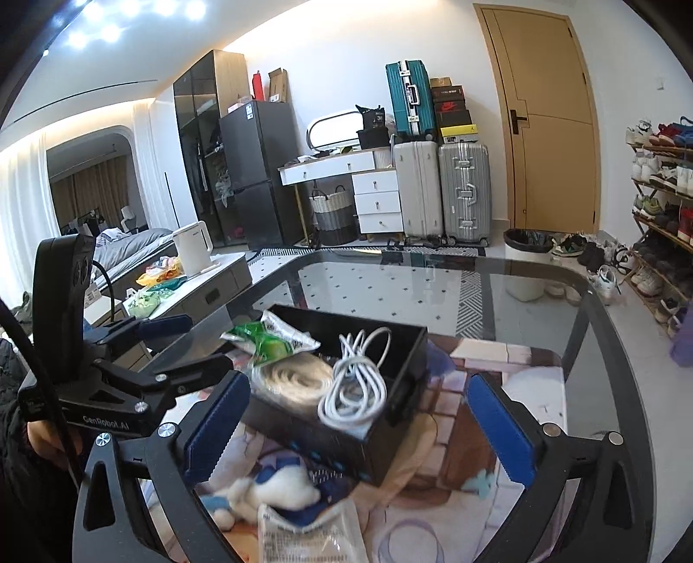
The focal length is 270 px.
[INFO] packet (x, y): (269, 338)
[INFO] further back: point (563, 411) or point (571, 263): point (571, 263)
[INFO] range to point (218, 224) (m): 2.6
